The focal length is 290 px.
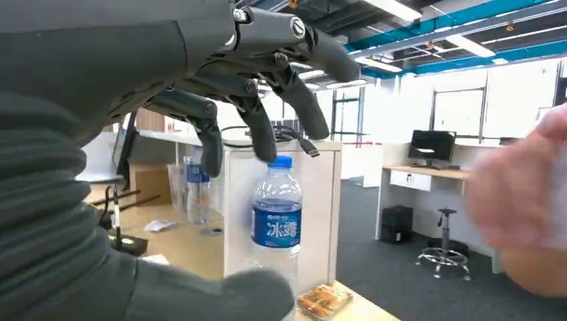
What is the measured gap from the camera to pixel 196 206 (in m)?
0.82

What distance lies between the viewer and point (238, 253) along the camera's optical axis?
39.9cm

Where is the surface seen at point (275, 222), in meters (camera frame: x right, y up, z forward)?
(-0.009, -0.072, 0.352)

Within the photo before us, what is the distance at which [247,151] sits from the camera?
0.39 meters

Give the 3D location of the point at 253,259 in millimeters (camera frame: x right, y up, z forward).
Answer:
(-38, -126, 379)

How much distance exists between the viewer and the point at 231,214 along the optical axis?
39.2 cm

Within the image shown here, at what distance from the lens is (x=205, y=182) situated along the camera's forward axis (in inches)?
32.34

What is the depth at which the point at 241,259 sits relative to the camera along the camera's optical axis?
1.313 ft

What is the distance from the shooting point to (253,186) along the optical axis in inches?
15.59

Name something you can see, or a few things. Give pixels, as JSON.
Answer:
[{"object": "white cabinet", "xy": [318, 207]}]

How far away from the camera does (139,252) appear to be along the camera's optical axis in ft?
1.88
